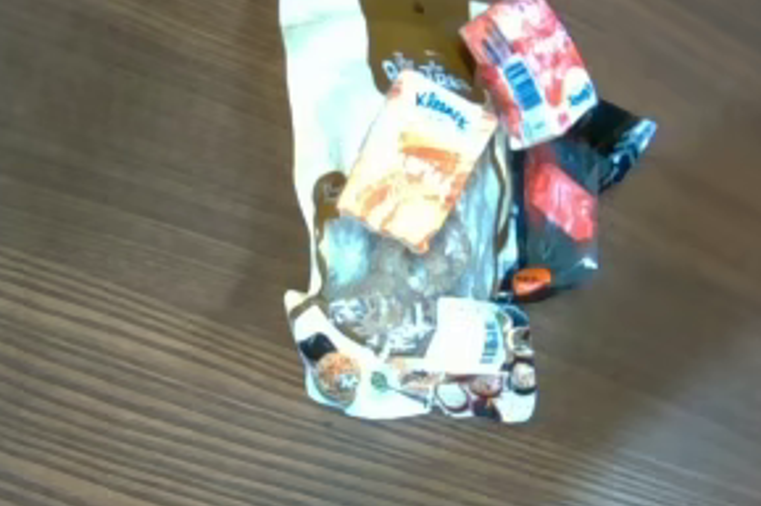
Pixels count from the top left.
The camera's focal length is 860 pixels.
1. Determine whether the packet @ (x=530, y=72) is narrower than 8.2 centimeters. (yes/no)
Yes
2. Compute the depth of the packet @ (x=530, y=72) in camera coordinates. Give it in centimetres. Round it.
43 centimeters
